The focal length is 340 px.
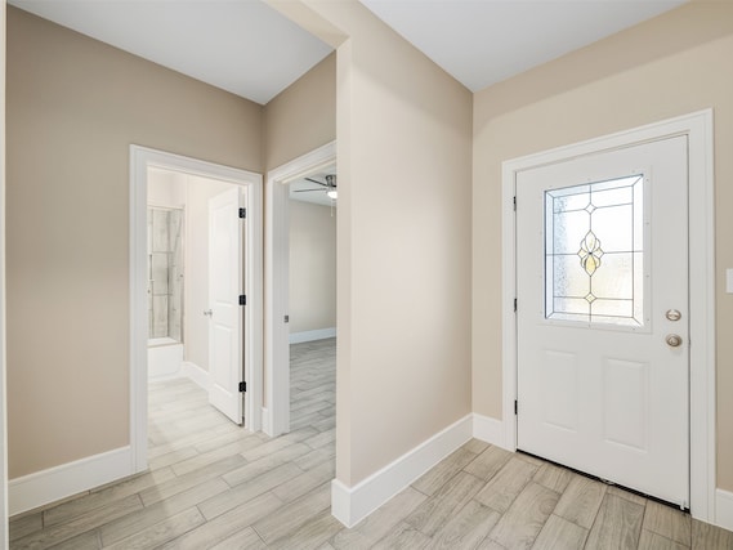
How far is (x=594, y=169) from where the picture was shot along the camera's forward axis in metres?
2.09

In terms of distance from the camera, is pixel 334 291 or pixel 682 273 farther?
pixel 334 291

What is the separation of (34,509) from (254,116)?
2953 millimetres

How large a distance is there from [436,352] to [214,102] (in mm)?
2529

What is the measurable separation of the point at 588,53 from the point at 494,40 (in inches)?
23.7

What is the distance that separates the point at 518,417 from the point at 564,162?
5.85 feet

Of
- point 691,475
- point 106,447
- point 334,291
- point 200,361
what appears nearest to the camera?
point 691,475

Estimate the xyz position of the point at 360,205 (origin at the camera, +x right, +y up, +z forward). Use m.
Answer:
(-0.03, 0.37, 1.81)

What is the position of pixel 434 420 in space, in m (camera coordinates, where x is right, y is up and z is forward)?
(0.47, -1.00, 2.32)

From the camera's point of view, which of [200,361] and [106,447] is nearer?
[106,447]

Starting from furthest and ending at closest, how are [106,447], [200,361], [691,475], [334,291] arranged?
1. [334,291]
2. [200,361]
3. [106,447]
4. [691,475]

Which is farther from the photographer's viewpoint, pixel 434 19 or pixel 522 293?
pixel 522 293

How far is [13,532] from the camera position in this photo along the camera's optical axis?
5.66 ft

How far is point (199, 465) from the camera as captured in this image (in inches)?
91.7

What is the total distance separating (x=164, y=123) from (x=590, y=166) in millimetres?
2858

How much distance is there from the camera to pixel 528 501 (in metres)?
1.91

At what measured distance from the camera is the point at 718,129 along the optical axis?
1699 mm

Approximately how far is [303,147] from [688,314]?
2.58 m

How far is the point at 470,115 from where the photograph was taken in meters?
2.65

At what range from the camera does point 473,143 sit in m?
2.66

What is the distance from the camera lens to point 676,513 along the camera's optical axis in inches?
70.0

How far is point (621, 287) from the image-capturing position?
201 cm

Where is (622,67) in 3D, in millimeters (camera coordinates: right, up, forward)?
(1507, 1219, 1982)
